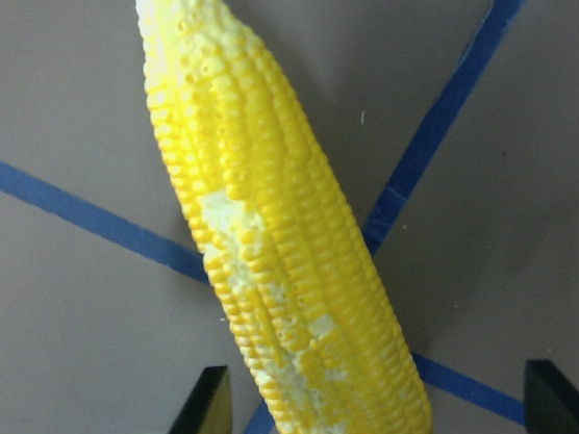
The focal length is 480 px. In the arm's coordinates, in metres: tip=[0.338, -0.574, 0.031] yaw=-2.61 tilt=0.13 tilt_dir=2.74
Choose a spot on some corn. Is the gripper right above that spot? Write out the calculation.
Corn: pixel (272, 263)
Going straight down, the gripper lands at: (373, 374)
Gap right in the picture ≈ -0.031 m
Gap up in the picture ≈ 0.042 m
Picture right, in the arm's axes = (cos(yaw), sin(yaw)) = (cos(-2.61), sin(-2.61)) = (-0.862, -0.507)
Picture up, in the arm's axes = (-sin(yaw), cos(yaw)) = (0.507, -0.862)
Move = gap right · picture right + gap up · picture up = -0.031 · (-0.862, -0.507) + 0.042 · (0.507, -0.862) = (0.048, -0.020) m
Goal = tip + move = (0.338, -0.574) + (0.048, -0.020) = (0.386, -0.594) m
Distance to move = √(0.048² + (-0.020)²) = 0.052 m
Lined up (within 0.02 m)? 0.052 ≥ 0.02, so no
